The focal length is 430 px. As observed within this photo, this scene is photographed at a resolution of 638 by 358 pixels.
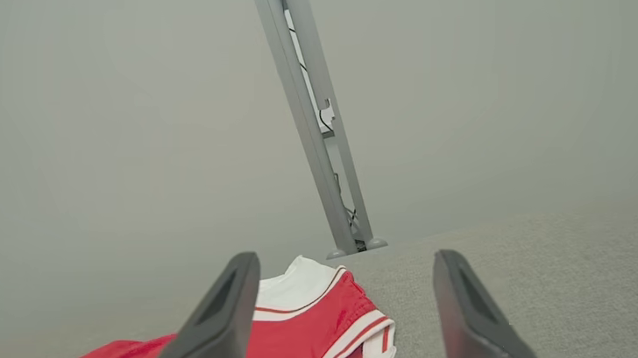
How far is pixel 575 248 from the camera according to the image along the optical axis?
353 mm

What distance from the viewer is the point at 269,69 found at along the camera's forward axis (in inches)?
27.29

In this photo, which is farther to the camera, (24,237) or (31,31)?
(24,237)

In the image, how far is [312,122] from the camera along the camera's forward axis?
0.715 meters

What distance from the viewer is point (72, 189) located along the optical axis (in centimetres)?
76.0

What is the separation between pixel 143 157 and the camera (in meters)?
0.739

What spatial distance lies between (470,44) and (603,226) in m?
0.373

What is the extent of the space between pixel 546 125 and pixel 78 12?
0.734 m

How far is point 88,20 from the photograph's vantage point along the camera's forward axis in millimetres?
688

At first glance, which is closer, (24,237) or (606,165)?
(606,165)

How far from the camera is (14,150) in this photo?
0.745 meters

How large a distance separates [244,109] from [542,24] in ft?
1.529

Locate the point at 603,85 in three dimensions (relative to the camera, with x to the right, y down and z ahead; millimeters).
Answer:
(432, -143, 651)

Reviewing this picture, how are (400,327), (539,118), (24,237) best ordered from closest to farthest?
(400,327)
(539,118)
(24,237)

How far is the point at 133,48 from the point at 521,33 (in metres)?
0.582

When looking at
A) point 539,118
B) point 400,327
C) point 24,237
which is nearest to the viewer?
point 400,327

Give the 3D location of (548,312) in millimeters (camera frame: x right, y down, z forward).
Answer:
(158, 92, 282)

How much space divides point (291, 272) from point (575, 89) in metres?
0.529

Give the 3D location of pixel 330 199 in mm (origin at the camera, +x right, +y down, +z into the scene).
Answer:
(20, 36, 747)

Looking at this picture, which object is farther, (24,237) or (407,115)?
(24,237)

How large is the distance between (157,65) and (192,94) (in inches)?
2.60

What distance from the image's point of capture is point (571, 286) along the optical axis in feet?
0.996

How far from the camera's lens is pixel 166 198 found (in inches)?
29.76
